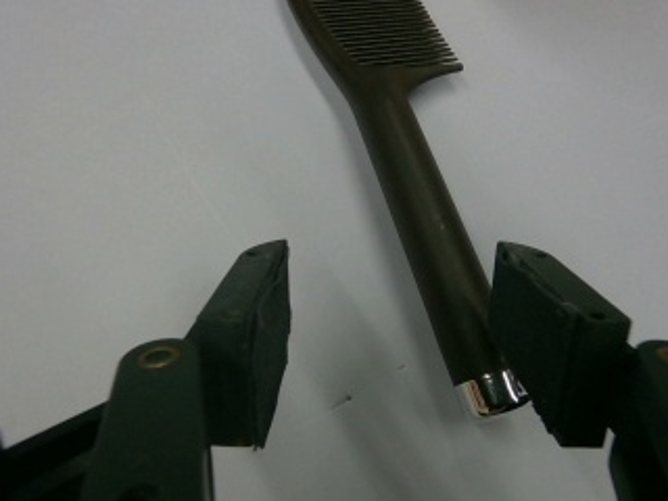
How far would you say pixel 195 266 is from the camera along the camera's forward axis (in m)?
0.139

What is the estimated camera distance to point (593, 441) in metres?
0.072

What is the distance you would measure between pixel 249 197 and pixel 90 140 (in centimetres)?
5.8

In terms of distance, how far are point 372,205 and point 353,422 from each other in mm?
67

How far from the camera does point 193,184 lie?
0.150 meters

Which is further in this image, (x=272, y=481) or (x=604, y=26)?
(x=604, y=26)

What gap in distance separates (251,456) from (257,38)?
0.145 meters

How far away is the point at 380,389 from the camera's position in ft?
0.416

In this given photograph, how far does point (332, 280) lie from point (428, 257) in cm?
3.1

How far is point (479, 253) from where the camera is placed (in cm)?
14.2

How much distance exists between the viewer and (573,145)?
15.8 cm

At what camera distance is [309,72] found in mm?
168

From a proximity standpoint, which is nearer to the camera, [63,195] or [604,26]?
[63,195]

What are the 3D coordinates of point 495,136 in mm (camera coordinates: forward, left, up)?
(159, -58, 41)

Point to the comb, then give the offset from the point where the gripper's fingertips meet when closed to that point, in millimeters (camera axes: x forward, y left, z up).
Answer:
(414, 209), offset (20, -10, 18)

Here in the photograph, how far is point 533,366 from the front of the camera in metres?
0.079

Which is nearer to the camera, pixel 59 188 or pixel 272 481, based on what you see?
pixel 272 481

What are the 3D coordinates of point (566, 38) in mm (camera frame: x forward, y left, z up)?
(177, -94, 85)
